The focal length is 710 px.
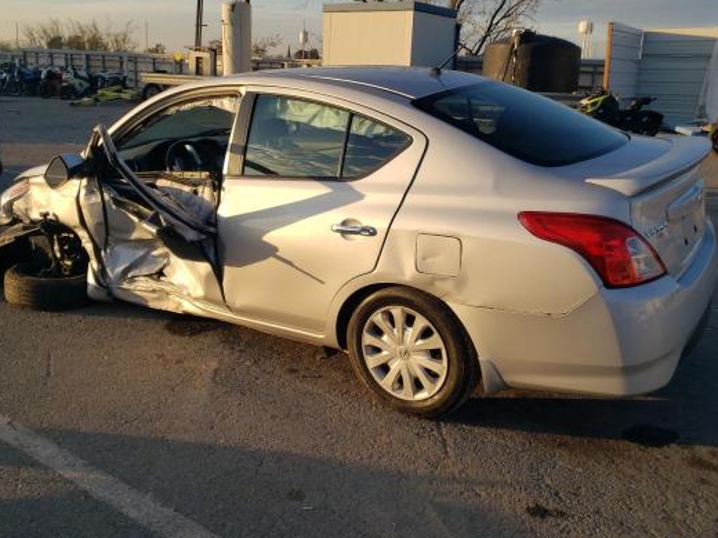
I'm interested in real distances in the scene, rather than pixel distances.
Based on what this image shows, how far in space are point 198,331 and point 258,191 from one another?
119cm

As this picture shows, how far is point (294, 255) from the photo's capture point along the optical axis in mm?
3507

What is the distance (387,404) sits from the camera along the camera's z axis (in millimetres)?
3503

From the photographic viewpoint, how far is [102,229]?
4267 mm

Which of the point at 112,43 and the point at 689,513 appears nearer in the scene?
the point at 689,513

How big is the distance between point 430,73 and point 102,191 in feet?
6.62

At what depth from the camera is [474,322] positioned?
305 centimetres

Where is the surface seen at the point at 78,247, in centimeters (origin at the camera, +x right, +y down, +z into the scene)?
(-189, -14, 477)

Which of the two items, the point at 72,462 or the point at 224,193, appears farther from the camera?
the point at 224,193

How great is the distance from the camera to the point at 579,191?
114 inches

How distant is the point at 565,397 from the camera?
3.65m

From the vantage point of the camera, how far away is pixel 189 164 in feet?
14.5

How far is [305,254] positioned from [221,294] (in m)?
0.67

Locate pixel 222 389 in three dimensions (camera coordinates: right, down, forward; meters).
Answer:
(-0.70, 0.62, 3.69)

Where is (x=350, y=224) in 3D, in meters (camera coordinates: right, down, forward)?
(-0.04, -0.21, 3.31)

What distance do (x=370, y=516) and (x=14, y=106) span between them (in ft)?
80.5

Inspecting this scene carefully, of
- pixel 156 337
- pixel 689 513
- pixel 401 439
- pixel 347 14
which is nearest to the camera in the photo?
pixel 689 513

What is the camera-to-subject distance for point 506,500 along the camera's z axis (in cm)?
282

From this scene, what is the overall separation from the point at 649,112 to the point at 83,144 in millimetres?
11026

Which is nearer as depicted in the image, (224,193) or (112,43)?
(224,193)

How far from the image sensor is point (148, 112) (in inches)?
167

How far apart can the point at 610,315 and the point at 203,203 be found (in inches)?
87.2

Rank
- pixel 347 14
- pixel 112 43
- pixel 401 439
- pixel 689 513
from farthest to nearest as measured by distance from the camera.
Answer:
pixel 112 43, pixel 347 14, pixel 401 439, pixel 689 513
